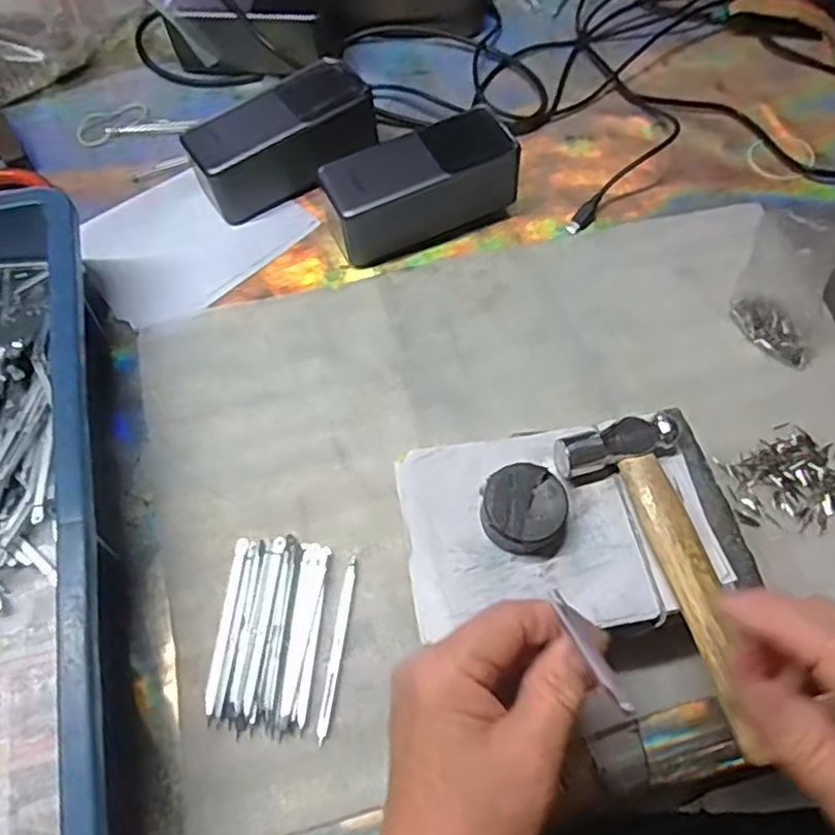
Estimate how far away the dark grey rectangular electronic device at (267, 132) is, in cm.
49.6
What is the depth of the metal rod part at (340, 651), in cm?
36.3
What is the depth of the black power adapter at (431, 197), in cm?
47.8
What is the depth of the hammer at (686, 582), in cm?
31.3
